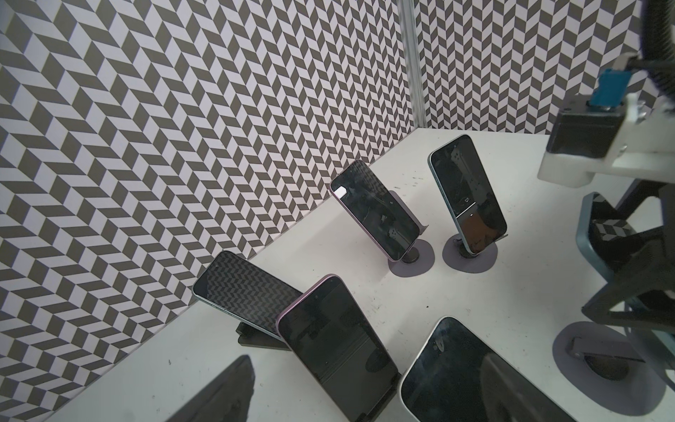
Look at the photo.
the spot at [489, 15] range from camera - 0.576 m.
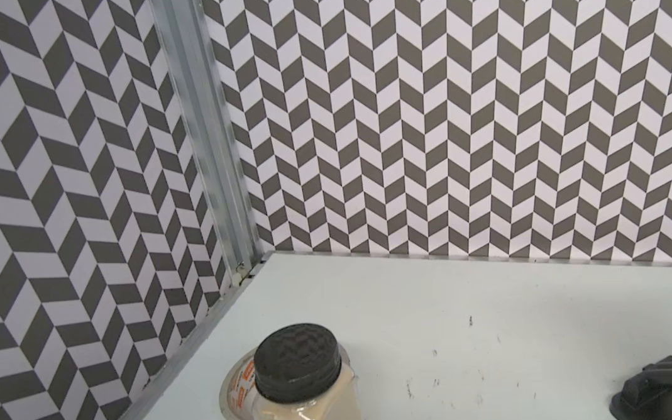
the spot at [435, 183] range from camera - 0.480 m.
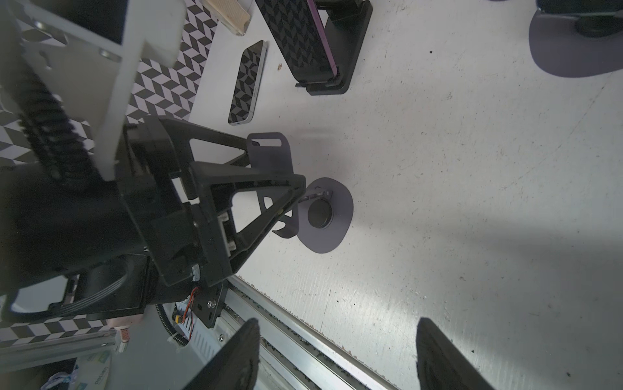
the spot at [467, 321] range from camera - 0.165 m.
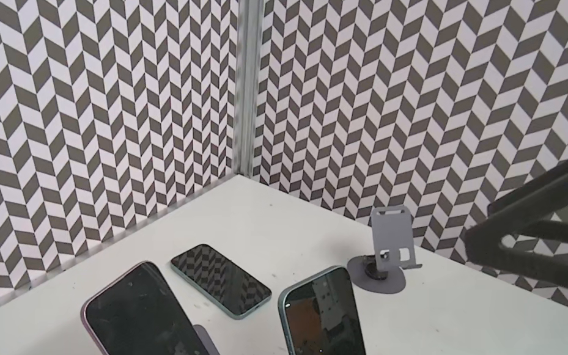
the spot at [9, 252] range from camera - 0.498 m.
